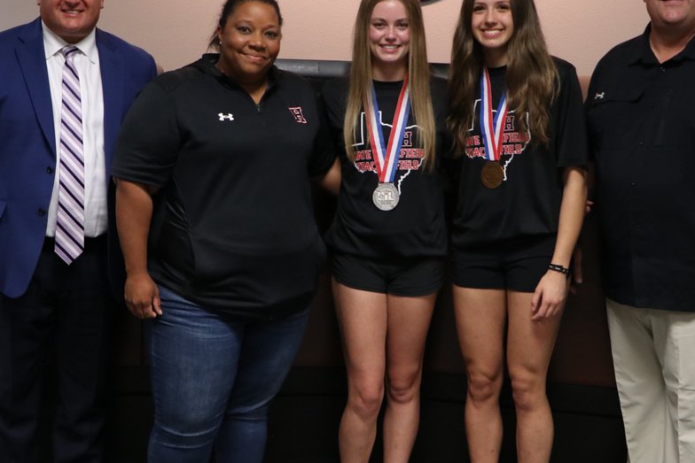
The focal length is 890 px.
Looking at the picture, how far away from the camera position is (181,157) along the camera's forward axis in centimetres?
207

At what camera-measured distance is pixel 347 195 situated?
2347mm

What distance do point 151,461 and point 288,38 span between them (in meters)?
2.45

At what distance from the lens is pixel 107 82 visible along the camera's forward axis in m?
2.27

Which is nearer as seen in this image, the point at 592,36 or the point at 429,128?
the point at 429,128

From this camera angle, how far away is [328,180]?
7.79 ft

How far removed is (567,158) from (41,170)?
1.33m

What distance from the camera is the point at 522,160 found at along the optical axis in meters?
2.29

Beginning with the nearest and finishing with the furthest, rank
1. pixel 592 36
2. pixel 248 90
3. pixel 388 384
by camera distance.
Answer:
pixel 248 90 < pixel 388 384 < pixel 592 36

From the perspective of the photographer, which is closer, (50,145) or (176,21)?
(50,145)

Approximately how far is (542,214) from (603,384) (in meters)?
0.68

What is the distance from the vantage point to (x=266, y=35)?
2.06 metres

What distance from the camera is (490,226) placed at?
230 centimetres

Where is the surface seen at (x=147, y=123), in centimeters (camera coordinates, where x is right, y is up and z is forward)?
(-46, 25, 203)

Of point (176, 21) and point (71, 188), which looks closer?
point (71, 188)

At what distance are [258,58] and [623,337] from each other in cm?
125

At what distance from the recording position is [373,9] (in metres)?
2.26

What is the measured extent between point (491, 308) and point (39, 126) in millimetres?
1256

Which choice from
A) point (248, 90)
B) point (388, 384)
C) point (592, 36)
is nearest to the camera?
point (248, 90)

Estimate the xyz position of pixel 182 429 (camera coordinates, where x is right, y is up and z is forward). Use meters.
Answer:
(-0.41, -0.49, 2.20)

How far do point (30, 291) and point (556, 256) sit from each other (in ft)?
4.45

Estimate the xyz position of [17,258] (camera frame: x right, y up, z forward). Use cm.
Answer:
(-82, -7, 220)

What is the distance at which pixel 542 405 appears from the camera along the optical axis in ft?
8.06
